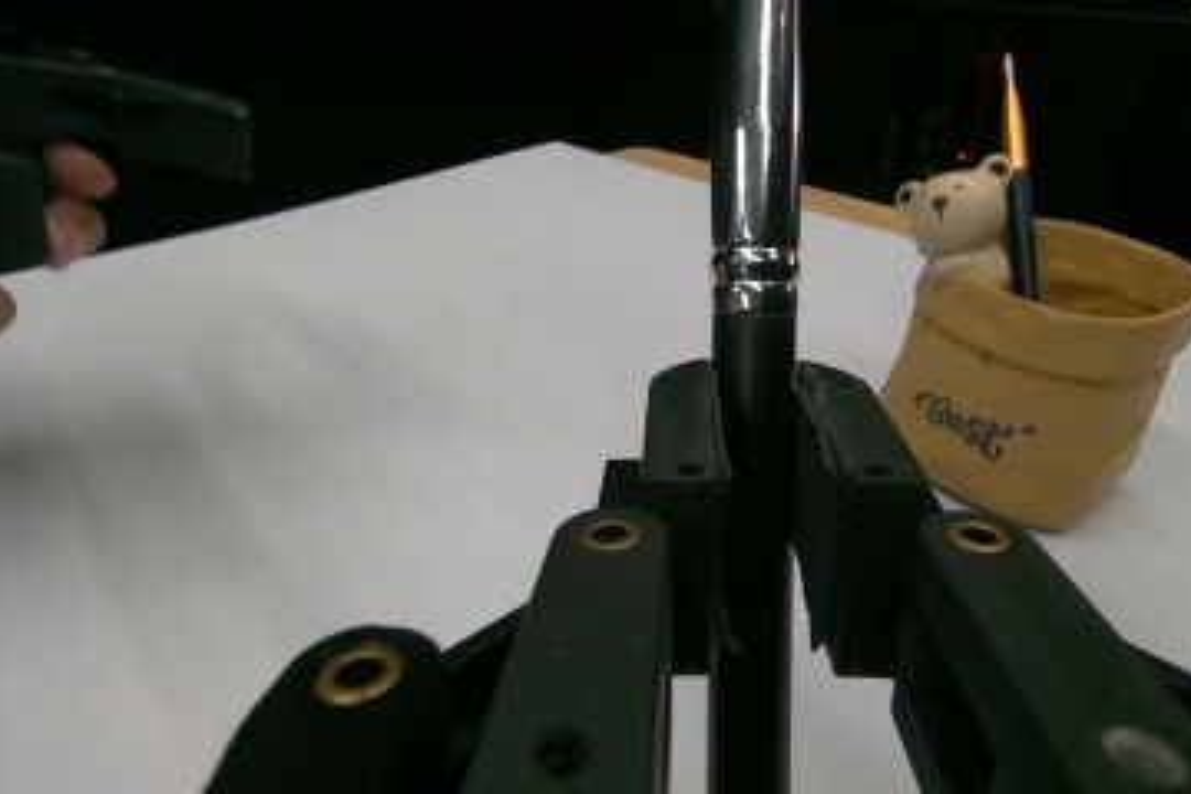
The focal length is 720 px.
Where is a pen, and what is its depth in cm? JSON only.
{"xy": [1014, 130], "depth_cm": 23.1}
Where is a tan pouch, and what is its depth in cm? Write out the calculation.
Location: (1023, 382)
Edge pixels: (912, 322), (1151, 408)
Apparent size = sqrt((1151 - 912)**2 + (408 - 322)**2) = 254 px
Physical size ~ 7.2 cm
Distance from the camera = focal length * physical size / apparent size = 720 * 7.2 / 254 = 20.4 cm
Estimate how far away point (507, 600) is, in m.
0.21
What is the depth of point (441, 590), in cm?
21.3
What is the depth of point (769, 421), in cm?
8.9
